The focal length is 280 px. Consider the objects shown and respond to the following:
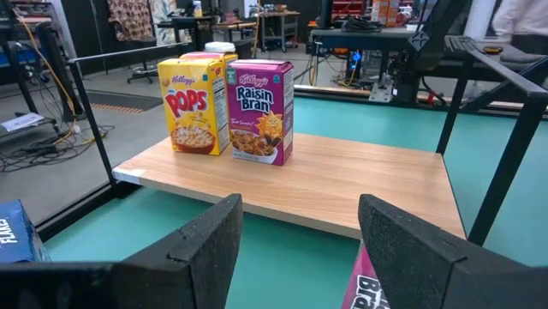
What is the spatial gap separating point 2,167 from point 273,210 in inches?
106.27

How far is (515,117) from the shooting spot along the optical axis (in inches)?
23.73

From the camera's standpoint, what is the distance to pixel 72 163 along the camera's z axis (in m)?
2.09

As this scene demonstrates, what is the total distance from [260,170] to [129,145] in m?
2.25

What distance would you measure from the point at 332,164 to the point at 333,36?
89.7cm

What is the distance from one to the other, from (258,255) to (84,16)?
490.9 cm

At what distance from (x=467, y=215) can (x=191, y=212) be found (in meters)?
0.34

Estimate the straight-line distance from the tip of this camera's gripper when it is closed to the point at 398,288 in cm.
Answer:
4.4

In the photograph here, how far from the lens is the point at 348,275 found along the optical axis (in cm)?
26.0

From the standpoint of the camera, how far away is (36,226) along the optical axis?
1.010 feet

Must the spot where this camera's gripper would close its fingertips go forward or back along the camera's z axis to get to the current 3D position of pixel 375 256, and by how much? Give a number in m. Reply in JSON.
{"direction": "back", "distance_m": 0.019}

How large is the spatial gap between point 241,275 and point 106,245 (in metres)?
0.16

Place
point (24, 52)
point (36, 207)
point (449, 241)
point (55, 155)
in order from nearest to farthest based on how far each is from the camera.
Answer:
point (449, 241) → point (36, 207) → point (55, 155) → point (24, 52)

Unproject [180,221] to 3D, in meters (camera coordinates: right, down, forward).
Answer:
(-0.116, 0.076, 0.333)

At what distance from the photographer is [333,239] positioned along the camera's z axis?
0.988 ft

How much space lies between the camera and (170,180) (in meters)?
0.33

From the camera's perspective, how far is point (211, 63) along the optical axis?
347mm

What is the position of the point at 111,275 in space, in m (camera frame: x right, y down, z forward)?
(-0.021, 0.015, 0.035)

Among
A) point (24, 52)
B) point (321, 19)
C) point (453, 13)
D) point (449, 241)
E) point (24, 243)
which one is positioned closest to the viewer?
point (449, 241)

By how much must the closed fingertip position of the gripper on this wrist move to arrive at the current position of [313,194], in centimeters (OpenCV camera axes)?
(3.1, 2.2, 19.6)

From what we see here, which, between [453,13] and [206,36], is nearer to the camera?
[453,13]

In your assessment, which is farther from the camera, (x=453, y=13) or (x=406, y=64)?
(x=406, y=64)

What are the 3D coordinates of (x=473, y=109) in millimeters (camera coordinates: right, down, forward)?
(453, -110, 632)

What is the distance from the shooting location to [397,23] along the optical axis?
1207 mm

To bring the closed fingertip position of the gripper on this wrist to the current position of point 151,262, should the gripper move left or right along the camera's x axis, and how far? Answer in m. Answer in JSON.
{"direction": "left", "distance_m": 0.036}

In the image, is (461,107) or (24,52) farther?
(24,52)

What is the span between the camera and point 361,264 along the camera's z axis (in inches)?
4.75
